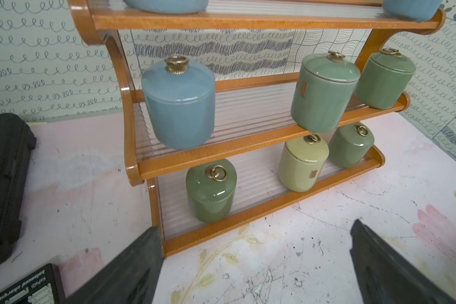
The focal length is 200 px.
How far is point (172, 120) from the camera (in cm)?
20.3
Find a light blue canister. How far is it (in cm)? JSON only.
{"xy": [178, 81], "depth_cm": 19.6}
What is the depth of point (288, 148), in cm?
34.4
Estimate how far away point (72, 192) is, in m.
0.335
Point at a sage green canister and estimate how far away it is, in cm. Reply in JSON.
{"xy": [328, 77], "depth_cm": 24.5}
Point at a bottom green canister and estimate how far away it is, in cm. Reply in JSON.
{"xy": [352, 141], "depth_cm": 39.6}
